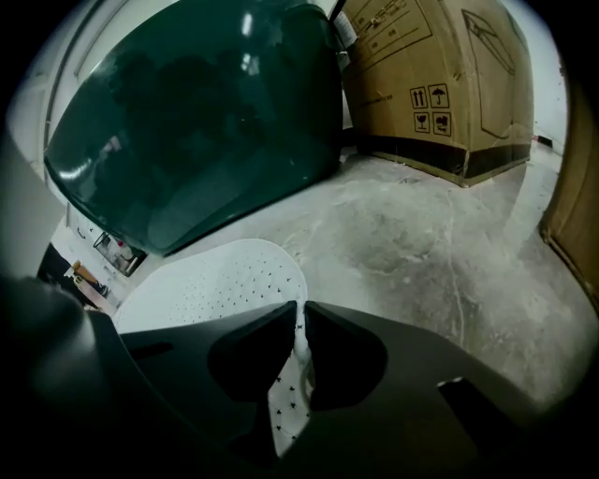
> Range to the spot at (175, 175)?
0.252 metres.
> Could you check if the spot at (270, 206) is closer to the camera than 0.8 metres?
Yes.
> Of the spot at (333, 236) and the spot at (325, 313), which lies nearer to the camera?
The spot at (325, 313).
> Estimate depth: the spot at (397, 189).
0.235 metres.
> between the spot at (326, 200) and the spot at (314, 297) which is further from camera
The spot at (326, 200).
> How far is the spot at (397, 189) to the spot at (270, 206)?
0.301 metres.
